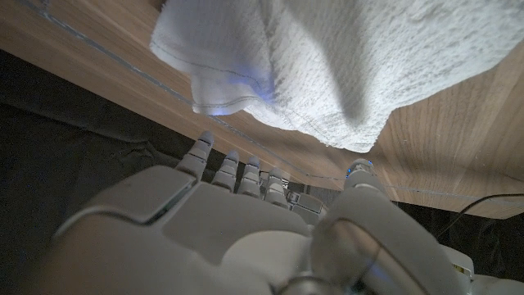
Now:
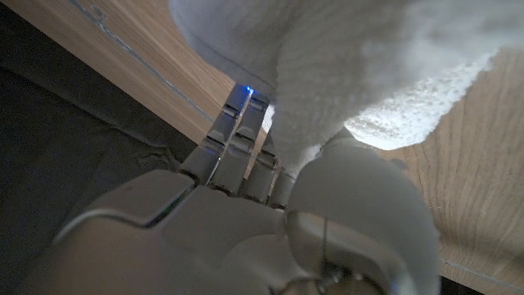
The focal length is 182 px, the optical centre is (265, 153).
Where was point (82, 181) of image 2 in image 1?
[78, 141]
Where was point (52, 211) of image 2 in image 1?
[60, 173]
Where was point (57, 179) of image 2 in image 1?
[52, 141]
